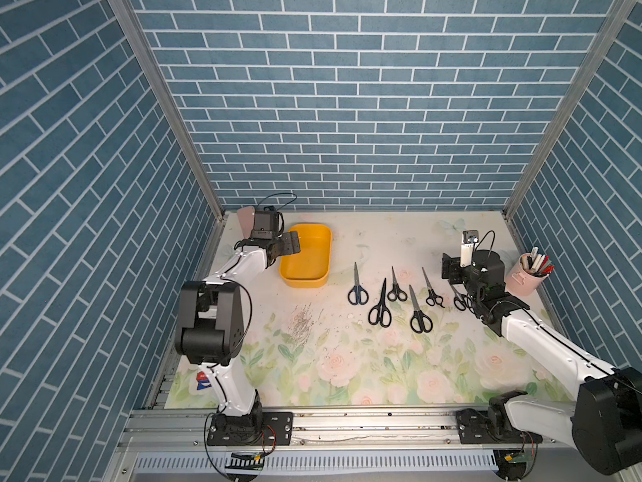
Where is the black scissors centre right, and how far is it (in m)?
(420, 323), 0.930 m
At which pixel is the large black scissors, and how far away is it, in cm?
(381, 313), 94.8 cm
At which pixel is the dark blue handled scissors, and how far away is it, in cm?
(357, 295), 99.1 cm
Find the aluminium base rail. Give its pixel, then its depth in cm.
(335, 430), 76.7 cm
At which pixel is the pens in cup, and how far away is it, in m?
(539, 264), 0.955 m
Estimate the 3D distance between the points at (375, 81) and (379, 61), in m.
0.055
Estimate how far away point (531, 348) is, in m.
0.544
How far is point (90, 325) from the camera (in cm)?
65.0
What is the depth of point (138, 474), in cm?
70.5
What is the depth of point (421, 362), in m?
0.867
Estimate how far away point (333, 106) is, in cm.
93.3
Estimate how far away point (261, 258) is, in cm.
67.9
